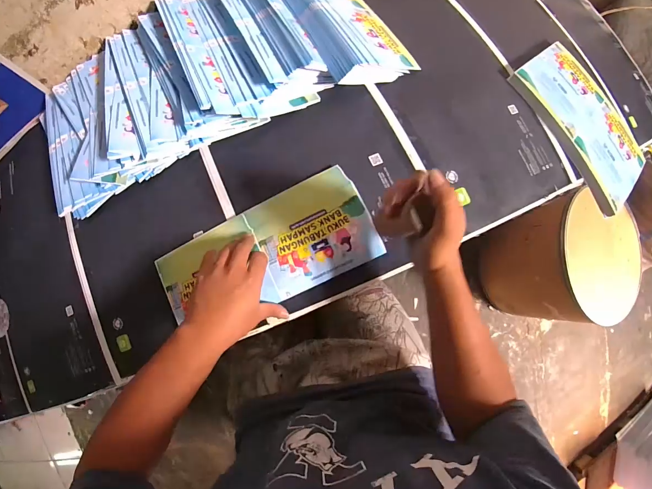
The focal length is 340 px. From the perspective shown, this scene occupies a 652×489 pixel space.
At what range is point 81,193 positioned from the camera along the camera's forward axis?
438 mm

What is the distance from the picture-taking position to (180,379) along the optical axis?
30.9cm

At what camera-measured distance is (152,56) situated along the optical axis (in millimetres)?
466

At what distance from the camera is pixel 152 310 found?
0.460m

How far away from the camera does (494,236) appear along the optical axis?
98.1cm

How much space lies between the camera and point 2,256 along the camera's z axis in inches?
18.91

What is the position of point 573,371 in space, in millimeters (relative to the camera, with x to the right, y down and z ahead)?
(1175, 529, 1173)

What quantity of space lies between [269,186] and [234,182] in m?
0.053

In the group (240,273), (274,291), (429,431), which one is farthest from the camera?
(274,291)

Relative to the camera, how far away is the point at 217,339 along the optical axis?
34.8cm

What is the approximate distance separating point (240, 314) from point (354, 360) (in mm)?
190

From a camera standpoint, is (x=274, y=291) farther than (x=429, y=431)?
Yes

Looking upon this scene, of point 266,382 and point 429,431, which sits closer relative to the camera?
point 429,431

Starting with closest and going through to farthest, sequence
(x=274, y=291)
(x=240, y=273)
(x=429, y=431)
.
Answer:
1. (x=429, y=431)
2. (x=240, y=273)
3. (x=274, y=291)

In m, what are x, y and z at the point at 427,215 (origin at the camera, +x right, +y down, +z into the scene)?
(0.098, -0.028, 0.317)

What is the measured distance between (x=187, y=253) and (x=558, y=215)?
845 millimetres

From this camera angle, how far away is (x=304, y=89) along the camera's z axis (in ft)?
1.649

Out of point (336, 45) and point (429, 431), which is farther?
point (336, 45)

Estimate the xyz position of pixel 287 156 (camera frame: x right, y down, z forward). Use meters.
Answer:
(-0.054, -0.132, 0.492)

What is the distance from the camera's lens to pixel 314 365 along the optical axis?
481 millimetres

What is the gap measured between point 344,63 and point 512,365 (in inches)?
49.56

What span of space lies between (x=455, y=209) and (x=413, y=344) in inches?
10.24

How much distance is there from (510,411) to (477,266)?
0.916 meters
